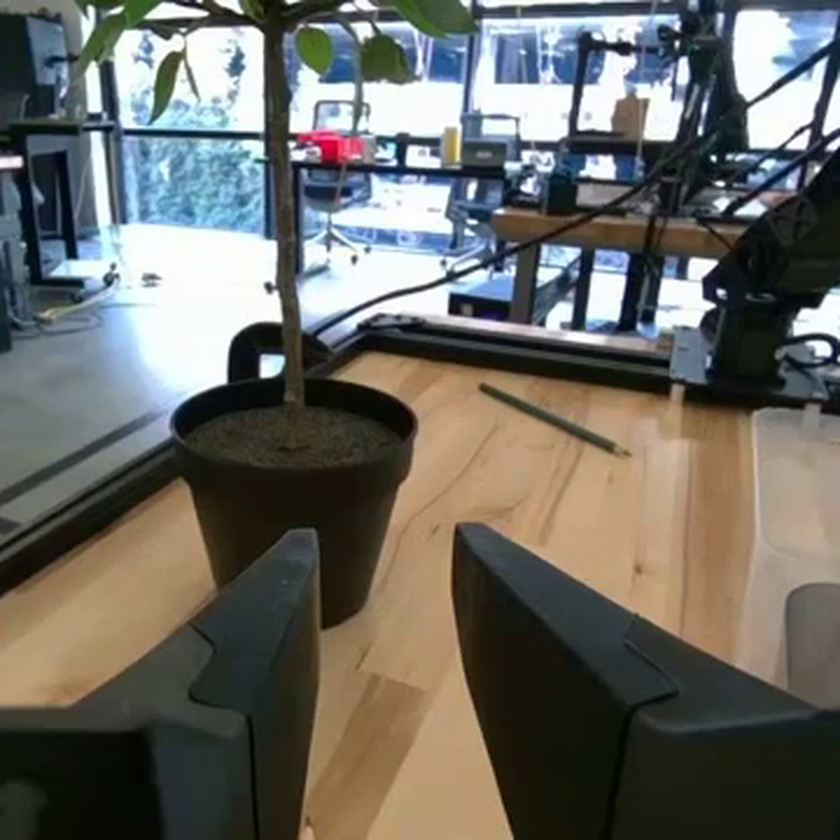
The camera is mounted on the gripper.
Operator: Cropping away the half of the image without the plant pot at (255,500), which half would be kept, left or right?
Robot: Left.
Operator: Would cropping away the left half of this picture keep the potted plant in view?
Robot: No.
